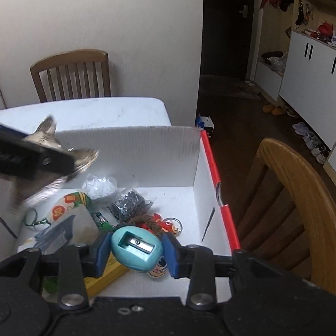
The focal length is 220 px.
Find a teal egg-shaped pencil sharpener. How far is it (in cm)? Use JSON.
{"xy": [136, 249], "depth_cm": 12.9}
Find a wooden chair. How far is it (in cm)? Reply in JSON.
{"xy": [301, 196], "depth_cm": 33.1}
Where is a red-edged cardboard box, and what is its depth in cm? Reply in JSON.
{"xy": [210, 162], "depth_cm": 23.0}
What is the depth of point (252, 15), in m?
1.86
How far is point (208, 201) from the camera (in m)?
0.24
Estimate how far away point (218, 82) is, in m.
2.41
